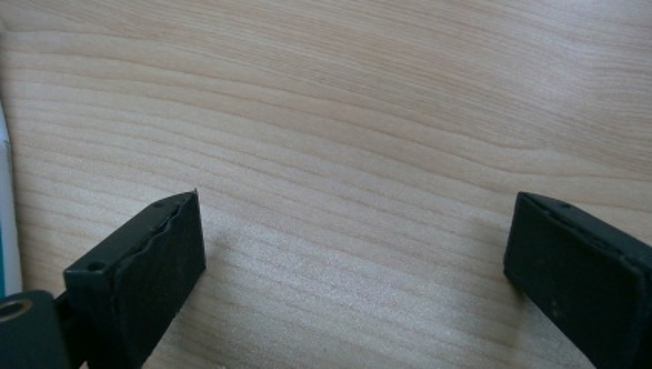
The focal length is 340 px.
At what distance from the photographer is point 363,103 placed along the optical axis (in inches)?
4.98

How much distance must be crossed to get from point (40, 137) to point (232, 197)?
3.02 inches

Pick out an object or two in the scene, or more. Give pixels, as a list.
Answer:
- tube (5, 223)

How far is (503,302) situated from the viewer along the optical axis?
9.8 centimetres

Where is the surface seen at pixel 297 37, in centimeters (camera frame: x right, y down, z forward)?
(-1.2, -6.3, 14.3)

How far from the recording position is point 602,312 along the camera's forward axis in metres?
0.061

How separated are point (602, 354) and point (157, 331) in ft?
0.280

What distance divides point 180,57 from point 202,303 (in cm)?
9.9

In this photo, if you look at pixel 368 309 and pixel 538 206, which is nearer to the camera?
pixel 538 206

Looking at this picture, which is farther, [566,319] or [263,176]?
[263,176]

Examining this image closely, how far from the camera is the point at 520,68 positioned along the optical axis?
136 millimetres

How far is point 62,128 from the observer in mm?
123

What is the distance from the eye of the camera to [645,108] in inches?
5.05

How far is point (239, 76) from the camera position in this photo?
13.3 centimetres

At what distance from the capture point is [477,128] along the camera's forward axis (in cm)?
12.2

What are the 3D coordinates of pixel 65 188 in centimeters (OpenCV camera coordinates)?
(-8.9, 0.1, 11.3)

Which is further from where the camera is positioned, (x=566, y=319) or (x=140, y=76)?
(x=140, y=76)

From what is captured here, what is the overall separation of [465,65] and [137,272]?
13.5 centimetres
